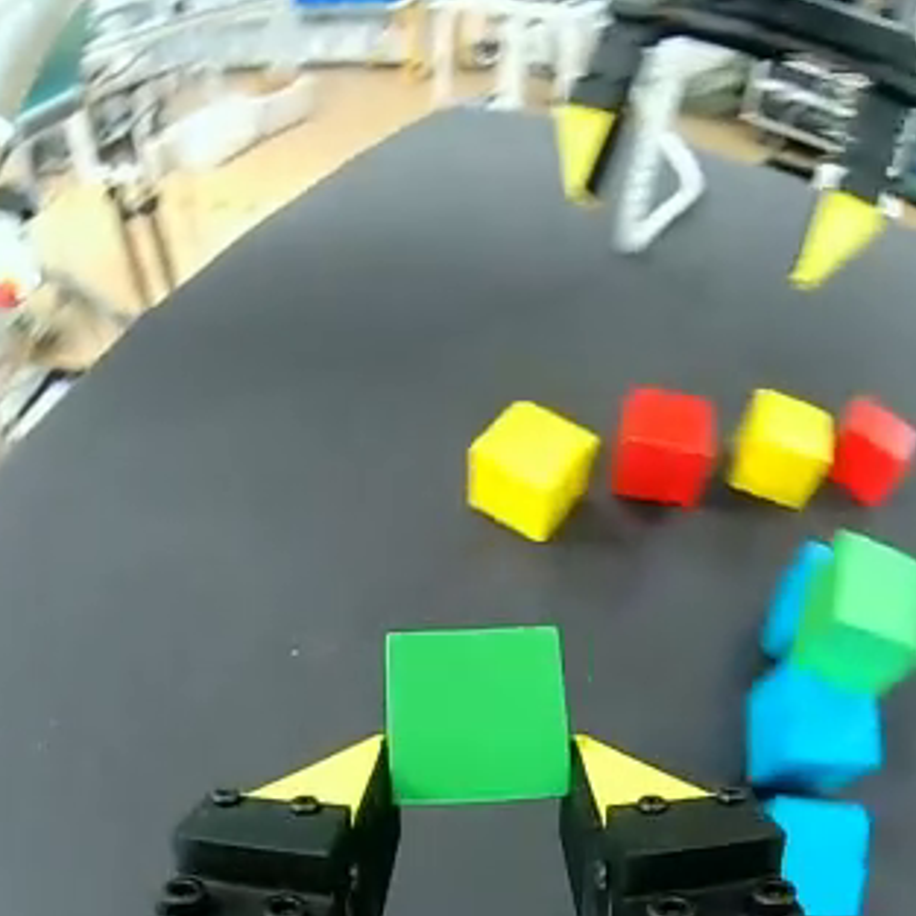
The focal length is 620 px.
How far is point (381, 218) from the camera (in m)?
0.353
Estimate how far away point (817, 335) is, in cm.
30.9
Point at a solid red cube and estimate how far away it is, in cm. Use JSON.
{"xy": [668, 431], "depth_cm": 21.1}
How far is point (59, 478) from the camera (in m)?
0.218
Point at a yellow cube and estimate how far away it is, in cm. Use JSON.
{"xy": [531, 460], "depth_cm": 19.7}
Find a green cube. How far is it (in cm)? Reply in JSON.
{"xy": [472, 695], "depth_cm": 9.5}
